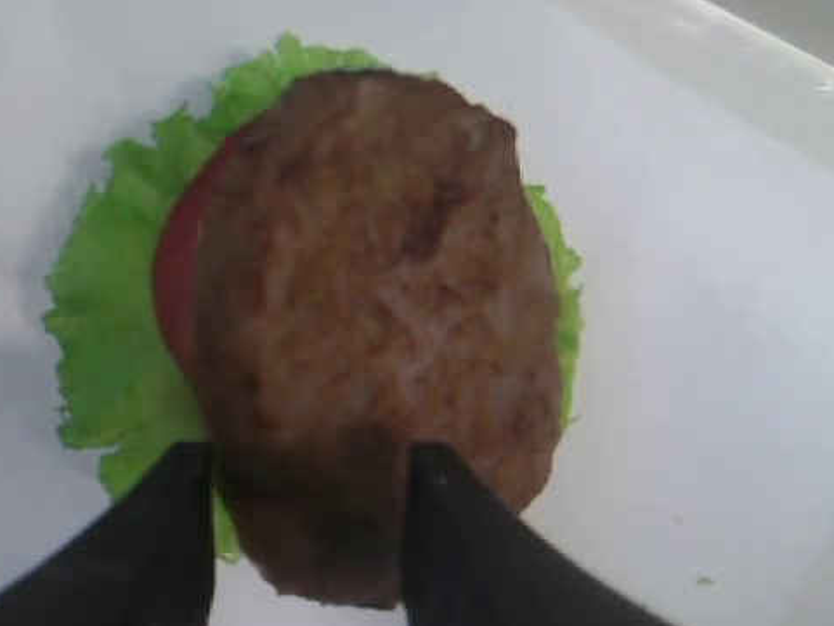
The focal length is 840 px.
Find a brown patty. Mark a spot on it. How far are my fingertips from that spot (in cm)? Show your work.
Where the fingertips would meet: at (310, 505), depth ≈ 12.2 cm
Brown patty: at (380, 302), depth ≈ 12.1 cm
Forward = object depth − fingertip depth = 12.1 − 12.2 = -0.1 cm
Right of the fingertips ≈ 1.0 cm
Down from the fingertips ≈ -2.9 cm
Straight-line distance = √(forward² + right² + down²) = √((-0.1)² + 1.0² + (-2.9)²) = 3.1 cm
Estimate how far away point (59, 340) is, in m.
0.20
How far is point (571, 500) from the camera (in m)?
0.22
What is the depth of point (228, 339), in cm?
12.1
